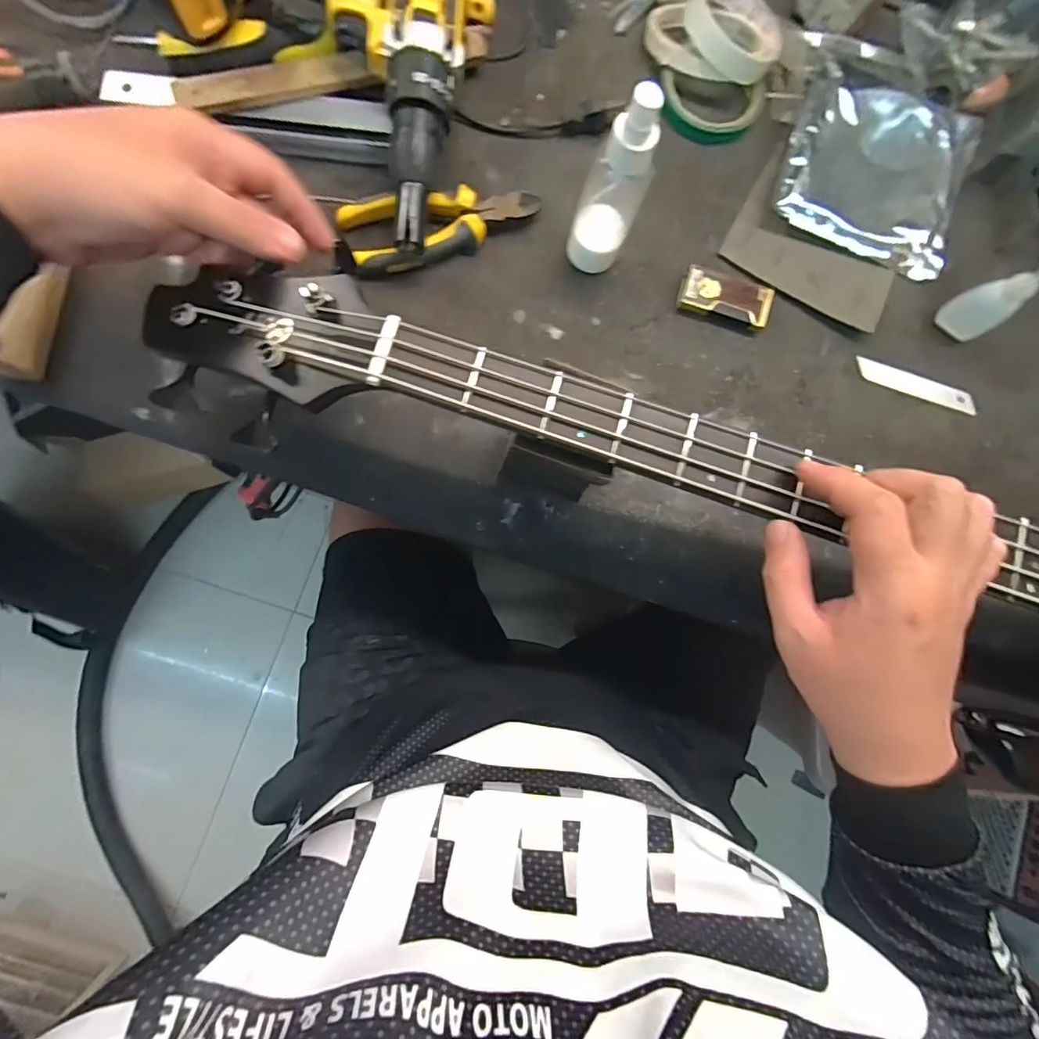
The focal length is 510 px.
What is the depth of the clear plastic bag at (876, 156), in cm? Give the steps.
Endpoints: (899, 55), (844, 253)
Actual size ≈ 17.2 cm
Size in the image = √((899 - 844)² + (253 - 55)²) = 205 px
Distance from the camera = focal length · actual size / size in the image = 510 · 17.2 / 205 = 42.8 cm
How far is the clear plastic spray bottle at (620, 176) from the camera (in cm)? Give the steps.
Endpoints: (657, 83), (577, 271)
Actual size ≈ 13.8 cm
Size in the image = √((657 - 577)² + (271 - 83)²) = 204 px
Distance from the camera = focal length · actual size / size in the image = 510 · 13.8 / 204 = 34.5 cm
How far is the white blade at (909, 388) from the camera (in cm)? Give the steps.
Endpoints: (858, 367), (975, 406)
Actual size ≈ 10.2 cm
Size in the image = √((975 - 858)² + (406 - 367)²) = 123 px
Distance from the camera = focal length · actual size / size in the image = 510 · 10.2 / 123 = 42.3 cm
